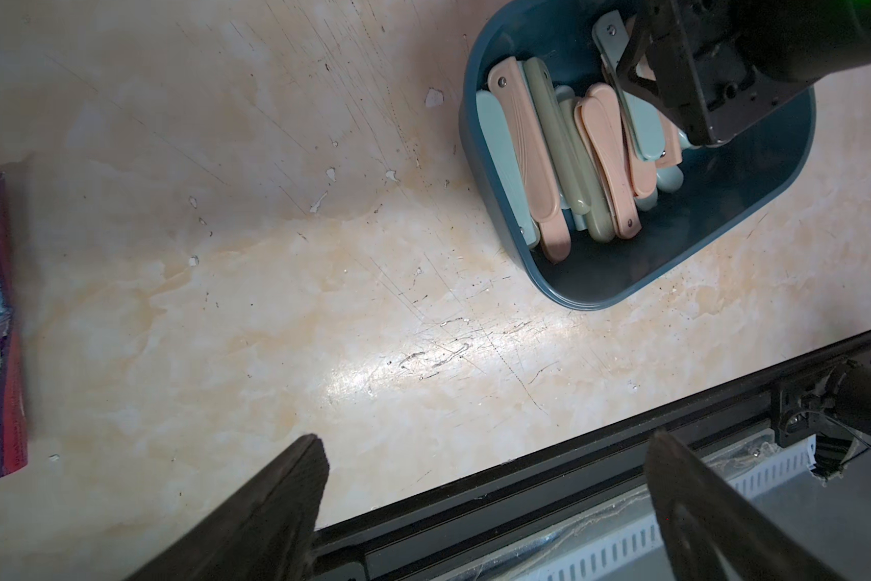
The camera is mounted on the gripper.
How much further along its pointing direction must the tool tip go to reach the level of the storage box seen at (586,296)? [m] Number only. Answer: 0.113
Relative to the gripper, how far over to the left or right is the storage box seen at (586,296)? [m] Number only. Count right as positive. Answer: 0.063
